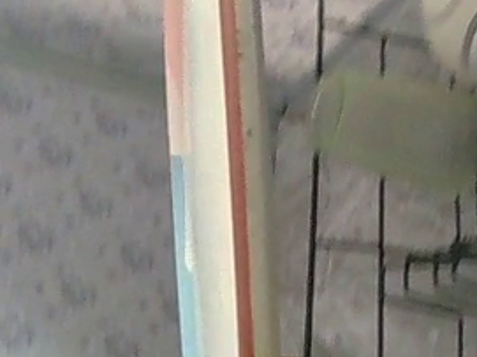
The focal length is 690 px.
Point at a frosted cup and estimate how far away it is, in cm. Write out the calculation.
Location: (396, 127)
Endpoints: (381, 177), (416, 76)
Span in pixels = sqrt((416 - 381)^2 + (177 - 76)^2) = 107 px
True span ≈ 7.7 cm
Depth = focal length * true span / span in pixels = 690 * 7.7 / 107 = 49.7 cm
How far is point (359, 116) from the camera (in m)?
0.465
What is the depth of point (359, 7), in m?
0.786
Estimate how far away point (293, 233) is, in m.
0.838
